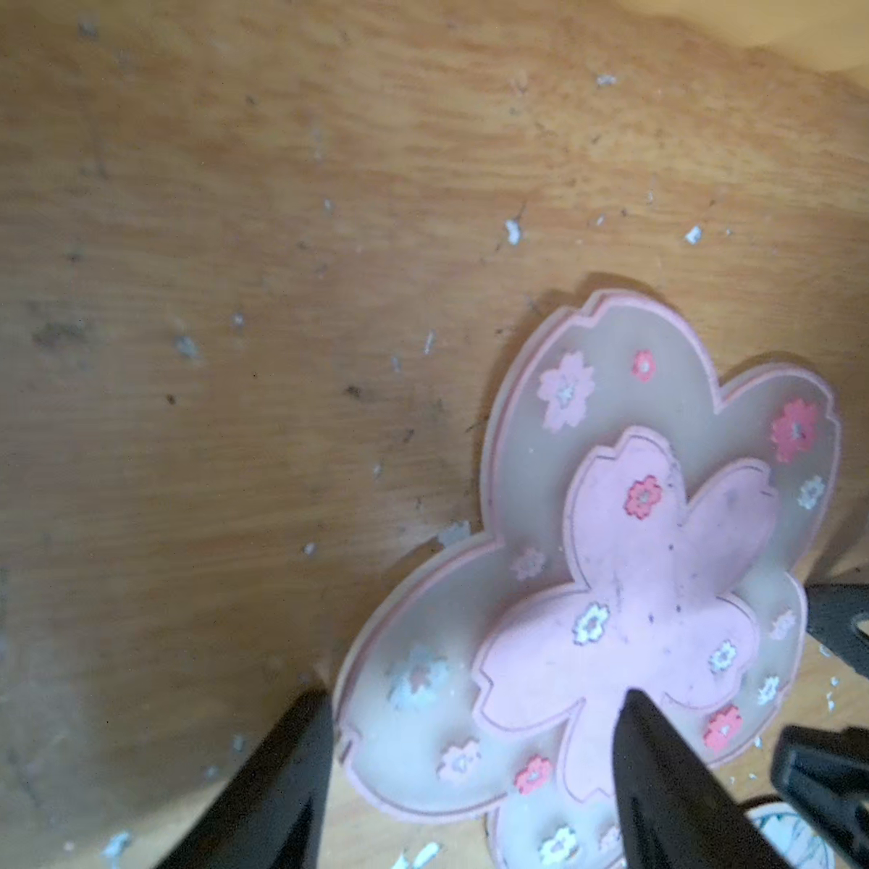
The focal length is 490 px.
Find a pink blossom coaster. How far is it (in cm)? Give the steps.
Position in the image: (657, 481)
Opposite edges: (486, 815), (736, 377)
Size in pixels = √((736 − 486)² + (815 − 377)²) = 504 px
Actual size ≈ 11.8 cm
Depth = focal length × actual size / size in pixels = 490 × 11.8 / 504 = 11.5 cm
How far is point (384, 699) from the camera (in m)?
0.100
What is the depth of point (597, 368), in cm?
10.3
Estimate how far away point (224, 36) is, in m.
0.065
